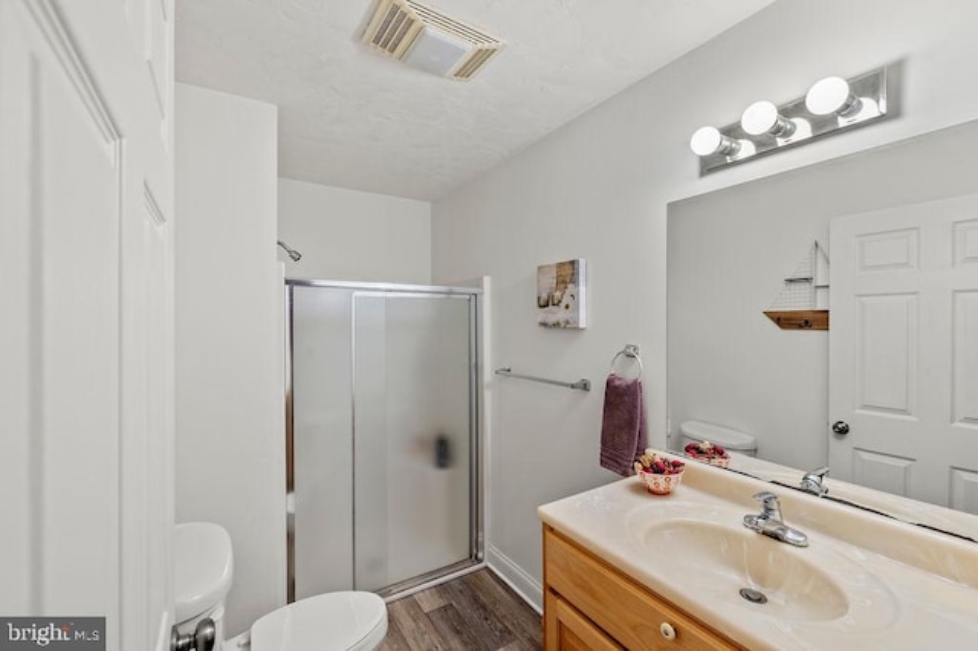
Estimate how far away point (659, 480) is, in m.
1.343
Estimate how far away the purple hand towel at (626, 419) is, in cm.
156.7
